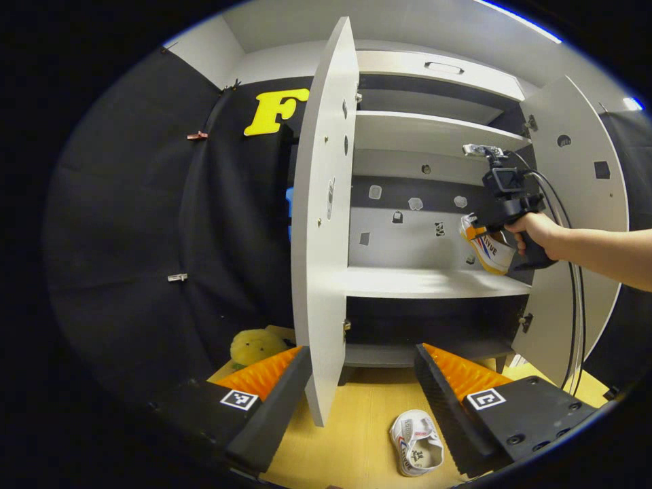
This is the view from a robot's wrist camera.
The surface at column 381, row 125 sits 47 cm from the camera.
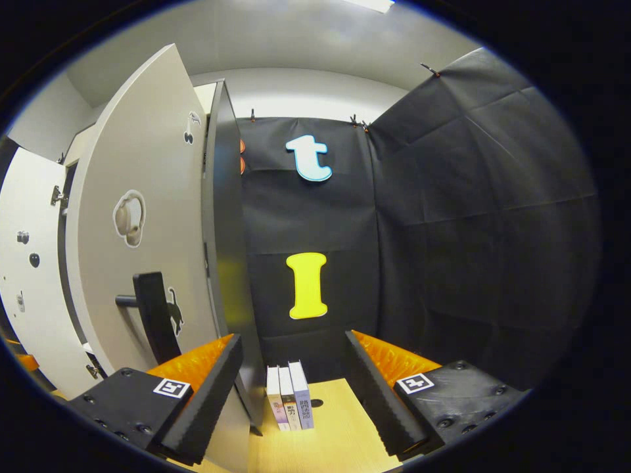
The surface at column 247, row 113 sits 90 cm from the camera.
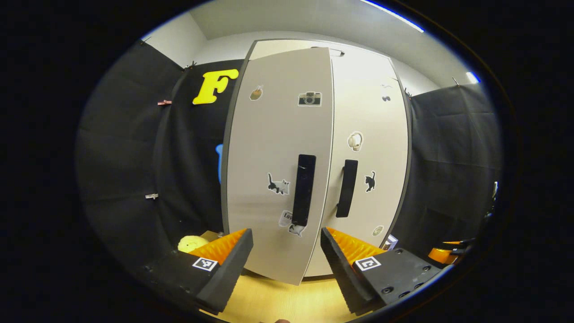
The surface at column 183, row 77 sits 70 cm from the camera.
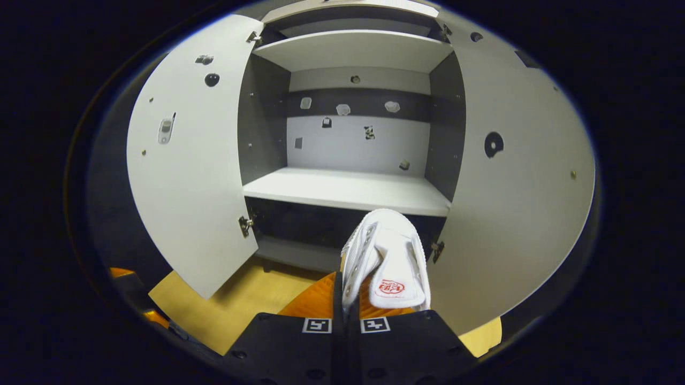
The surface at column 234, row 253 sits 33 cm from the camera.
